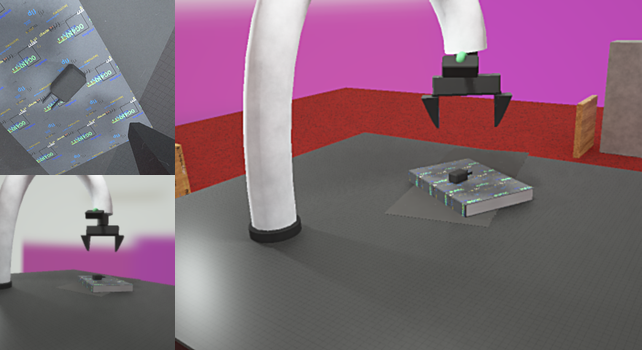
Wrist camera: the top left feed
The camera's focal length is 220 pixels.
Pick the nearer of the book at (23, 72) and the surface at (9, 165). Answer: The book at (23, 72).
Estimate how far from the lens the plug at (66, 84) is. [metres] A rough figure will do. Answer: Approximately 0.23 m.
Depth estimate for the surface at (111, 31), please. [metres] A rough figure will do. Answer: Approximately 0.26 m.
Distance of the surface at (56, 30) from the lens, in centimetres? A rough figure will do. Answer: Approximately 22 cm.
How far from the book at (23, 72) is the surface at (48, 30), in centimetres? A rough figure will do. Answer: Approximately 5 cm.
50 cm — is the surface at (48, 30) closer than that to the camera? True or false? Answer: True.
